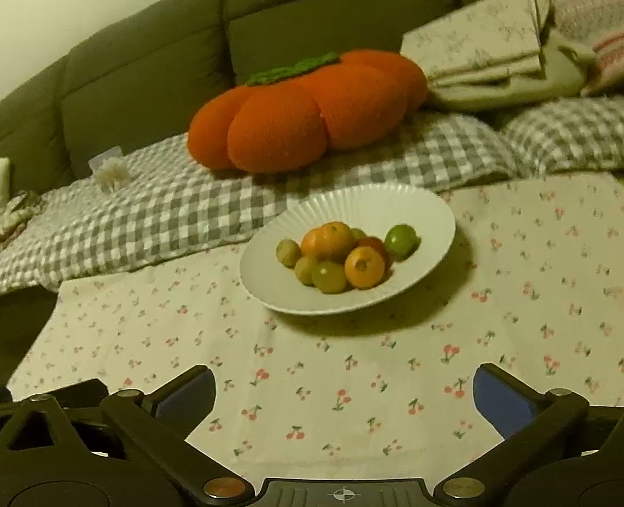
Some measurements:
Which has the larger distance to the camera, point [455, 16] or point [488, 217]?

Point [455, 16].

Please identify which of point [300, 308] and point [183, 283] is nearest the camera.

Point [300, 308].

At which pixel can you see a white ribbed plate, and how far away, in cm?

[421, 215], 39.4 cm

Tell me if the big orange pumpkin cushion seen at [305, 111] is beyond 20 cm from the camera. Write 1 for yes and 0 for no.

1

